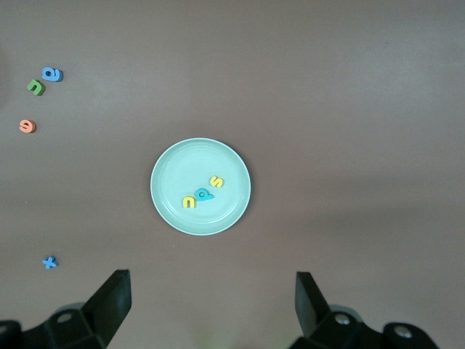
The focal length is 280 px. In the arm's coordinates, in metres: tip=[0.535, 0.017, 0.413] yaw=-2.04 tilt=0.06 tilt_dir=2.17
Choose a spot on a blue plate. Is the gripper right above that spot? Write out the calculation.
Blue plate: at (184, 169)
Going straight down, the gripper lands at: (232, 171)
Gap right in the image ~ -0.097 m
Gap up in the image ~ 0.005 m
Image right, in the arm's axes = (cos(yaw), sin(yaw)) = (cos(-2.04), sin(-2.04)) = (-0.452, -0.892)
Image up, in the arm's axes = (-sin(yaw), cos(yaw)) = (0.892, -0.452)
Move = gap right * image right + gap up * image up = -0.097 * (-0.452, -0.892) + 0.005 * (0.892, -0.452) = (0.048, 0.084) m
Goal = tip + move = (0.535, 0.017) + (0.048, 0.084) = (0.583, 0.101) m
Length of the move = sqrt(0.048**2 + 0.084**2) = 0.097 m
Lined up (within 0.02 m)? 0.097 >= 0.02, so no
